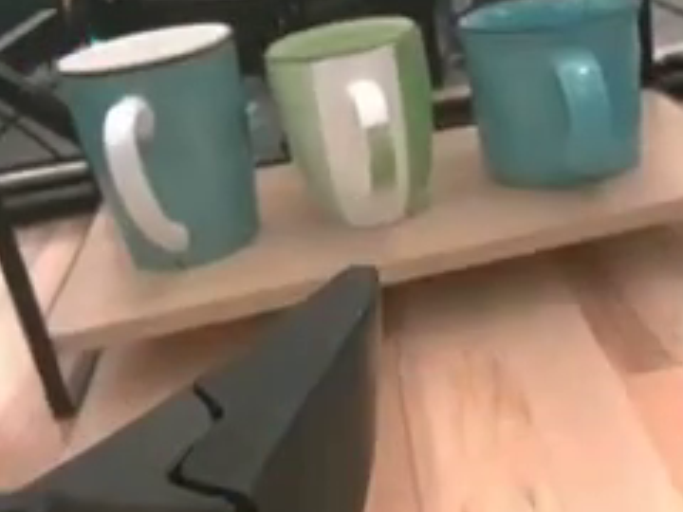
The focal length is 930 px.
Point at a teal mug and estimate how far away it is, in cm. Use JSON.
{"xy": [547, 44], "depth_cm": 50.0}
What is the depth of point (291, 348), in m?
0.082
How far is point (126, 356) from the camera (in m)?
0.514
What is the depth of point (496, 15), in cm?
57.0
